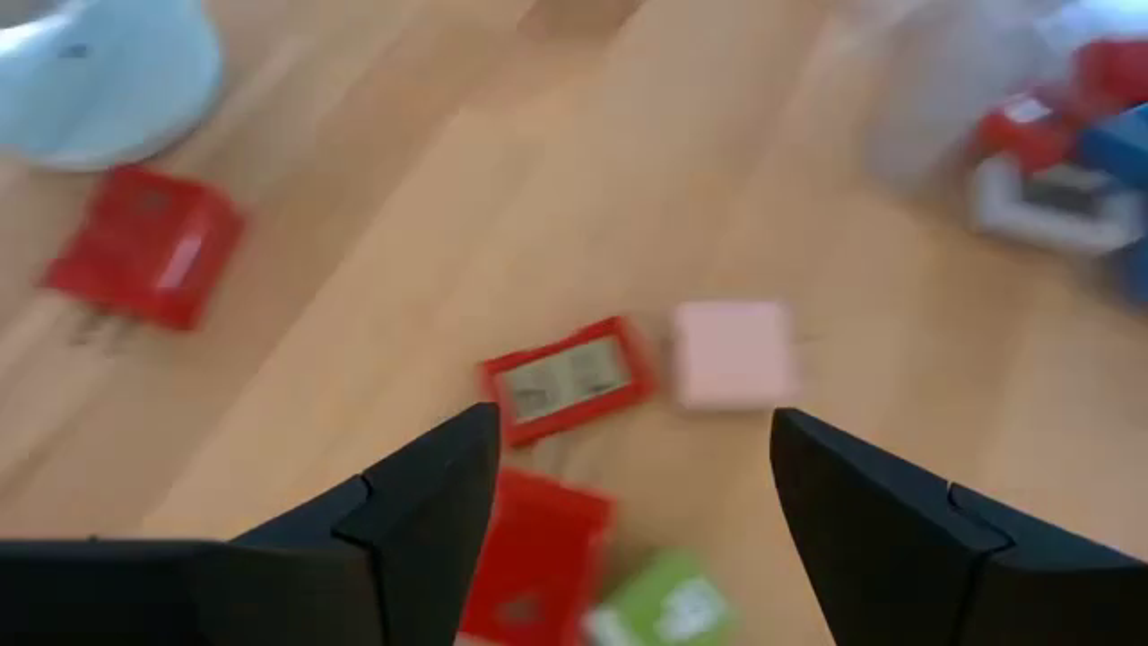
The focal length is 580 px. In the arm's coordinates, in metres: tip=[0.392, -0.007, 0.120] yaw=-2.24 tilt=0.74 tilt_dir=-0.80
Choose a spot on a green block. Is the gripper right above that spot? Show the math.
Green block: at (660, 602)
Going straight down, the gripper lands at: (576, 490)
Offset right in the image ≈ 0.027 m
Offset up in the image ≈ -0.036 m
Image right, in the arm's axes = (cos(yaw), sin(yaw)) = (cos(-2.24), sin(-2.24)) = (-0.620, -0.784)
Image up, in the arm's axes = (-sin(yaw), cos(yaw)) = (0.784, -0.620)
Move = offset right · image right + offset up · image up = 0.027 · (-0.620, -0.784) + (-0.036) · (0.784, -0.620) = (-0.045, 0.001) m
New position = tip + move = (0.392, -0.007) + (-0.045, 0.001) = (0.347, -0.006) m
Distance to move = √((-0.045)² + 0.001²) = 0.045 m
Lined up (within 0.02 m)? 0.045 ≥ 0.02, so no
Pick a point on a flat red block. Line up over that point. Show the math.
Flat red block: at (569, 379)
Going straight down, the gripper lands at: (576, 490)
Offset right in the image ≈ -0.001 m
Offset up in the image ≈ 0.044 m
Image right, in the arm's axes = (cos(yaw), sin(yaw)) = (cos(-2.24), sin(-2.24)) = (-0.620, -0.784)
Image up, in the arm's axes = (-sin(yaw), cos(yaw)) = (0.784, -0.620)
Move = offset right · image right + offset up · image up = -0.001 · (-0.620, -0.784) + 0.044 · (0.784, -0.620) = (0.035, -0.026) m
New position = tip + move = (0.392, -0.007) + (0.035, -0.026) = (0.427, -0.033) m
Distance to move = √(0.035² + (-0.026)²) = 0.044 m
Lined up already (within 0.02 m)? 0.044 ≥ 0.02, so no
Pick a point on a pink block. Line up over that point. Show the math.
Pink block: at (734, 352)
Going straight down, the gripper lands at: (576, 490)
Offset right in the image ≈ 0.061 m
Offset up in the image ≈ 0.052 m
Image right, in the arm's axes = (cos(yaw), sin(yaw)) = (cos(-2.24), sin(-2.24)) = (-0.620, -0.784)
Image up, in the arm's axes = (-sin(yaw), cos(yaw)) = (0.784, -0.620)
Move = offset right · image right + offset up · image up = 0.061 · (-0.620, -0.784) + 0.052 · (0.784, -0.620) = (0.003, -0.080) m
New position = tip + move = (0.392, -0.007) + (0.003, -0.080) = (0.395, -0.087) m
Distance to move = √(0.003² + (-0.080)²) = 0.080 m
Lined up already (within 0.02 m)? 0.080 ≥ 0.02, so no
